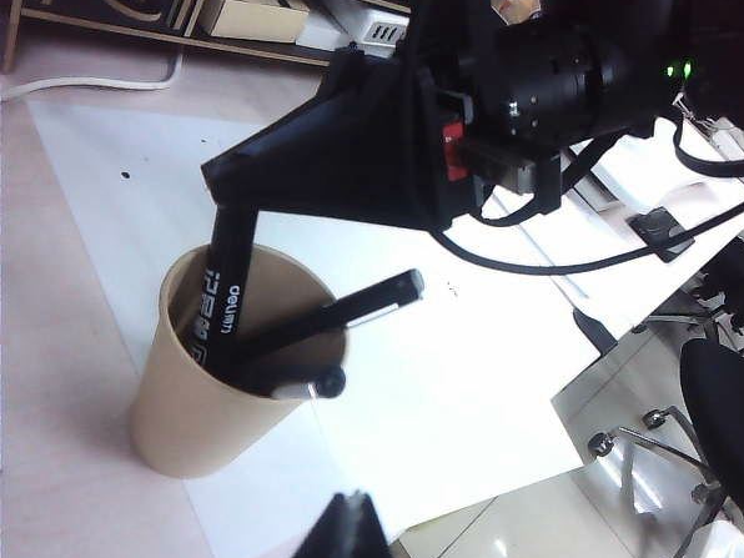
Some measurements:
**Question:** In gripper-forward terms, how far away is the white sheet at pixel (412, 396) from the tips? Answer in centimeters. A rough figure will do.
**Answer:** 22

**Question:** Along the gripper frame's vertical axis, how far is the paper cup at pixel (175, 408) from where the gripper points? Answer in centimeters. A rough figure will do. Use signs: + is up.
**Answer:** -6

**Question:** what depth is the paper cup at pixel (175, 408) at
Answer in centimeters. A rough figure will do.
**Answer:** 21

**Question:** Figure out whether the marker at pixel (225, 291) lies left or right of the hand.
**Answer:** left

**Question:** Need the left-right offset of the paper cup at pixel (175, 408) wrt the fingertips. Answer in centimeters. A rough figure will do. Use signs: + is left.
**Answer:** 8

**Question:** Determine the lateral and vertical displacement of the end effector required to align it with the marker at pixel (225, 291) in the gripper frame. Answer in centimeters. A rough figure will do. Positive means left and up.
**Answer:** (6, -3)

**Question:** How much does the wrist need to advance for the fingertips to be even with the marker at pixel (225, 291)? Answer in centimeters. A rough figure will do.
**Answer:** 12

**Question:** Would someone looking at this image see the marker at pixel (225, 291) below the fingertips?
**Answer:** no

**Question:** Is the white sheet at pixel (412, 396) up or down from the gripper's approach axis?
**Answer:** down

